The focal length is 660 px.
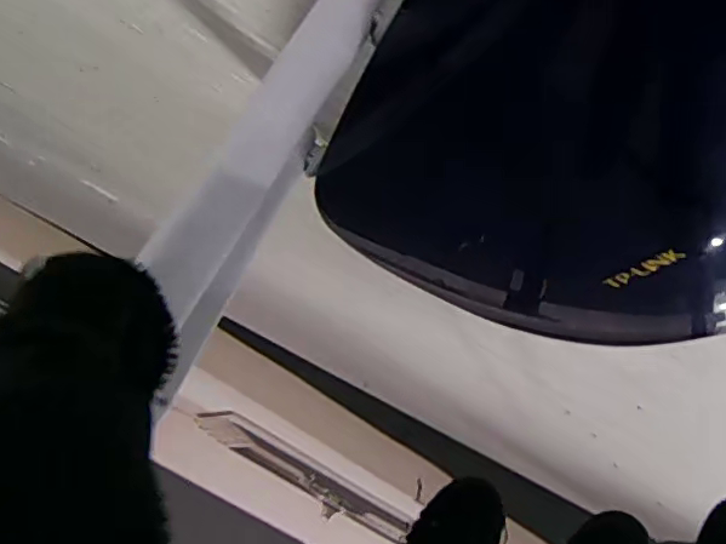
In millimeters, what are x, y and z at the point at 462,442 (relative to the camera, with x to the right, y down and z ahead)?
(75, 127, 483)

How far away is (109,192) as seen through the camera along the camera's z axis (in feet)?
1.179

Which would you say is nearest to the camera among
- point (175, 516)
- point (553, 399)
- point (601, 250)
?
point (601, 250)

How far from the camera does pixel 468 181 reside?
18.5cm

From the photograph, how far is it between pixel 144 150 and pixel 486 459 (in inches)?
12.75

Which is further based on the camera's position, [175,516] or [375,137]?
[175,516]

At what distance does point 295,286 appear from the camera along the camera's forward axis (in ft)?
1.193

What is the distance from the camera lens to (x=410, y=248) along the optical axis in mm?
229

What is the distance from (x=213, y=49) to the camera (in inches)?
8.92

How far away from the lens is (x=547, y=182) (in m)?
0.171

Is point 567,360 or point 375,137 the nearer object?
point 375,137

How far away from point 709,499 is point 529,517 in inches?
7.44

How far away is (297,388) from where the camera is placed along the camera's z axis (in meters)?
0.505

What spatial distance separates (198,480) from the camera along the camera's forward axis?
1.633ft

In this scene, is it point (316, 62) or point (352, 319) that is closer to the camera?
point (316, 62)

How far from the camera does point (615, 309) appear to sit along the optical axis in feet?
0.661

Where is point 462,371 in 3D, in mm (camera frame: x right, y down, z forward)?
(56, 55, 363)

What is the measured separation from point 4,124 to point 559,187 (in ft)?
0.917

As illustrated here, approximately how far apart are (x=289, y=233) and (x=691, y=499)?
0.293m

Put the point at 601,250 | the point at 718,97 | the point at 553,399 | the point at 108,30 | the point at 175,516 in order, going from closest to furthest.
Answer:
the point at 718,97, the point at 601,250, the point at 108,30, the point at 553,399, the point at 175,516

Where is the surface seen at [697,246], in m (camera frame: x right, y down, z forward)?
(0.088, -0.007, 0.163)

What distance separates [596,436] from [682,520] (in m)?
0.131

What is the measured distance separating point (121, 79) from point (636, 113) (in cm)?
19.6
